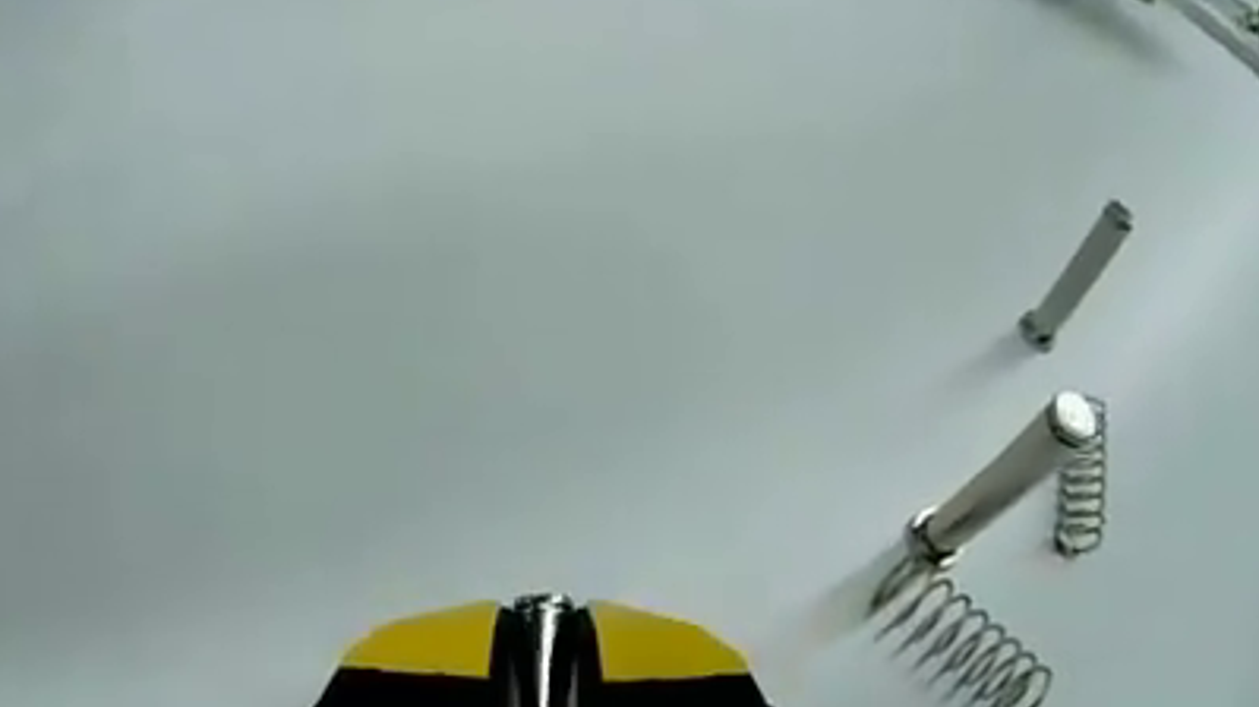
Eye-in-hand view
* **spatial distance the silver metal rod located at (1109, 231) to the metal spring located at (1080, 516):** 8.8 cm
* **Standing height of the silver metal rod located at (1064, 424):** 5.9 cm
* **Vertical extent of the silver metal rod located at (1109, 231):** 5.7 cm
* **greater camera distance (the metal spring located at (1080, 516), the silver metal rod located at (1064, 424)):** The metal spring
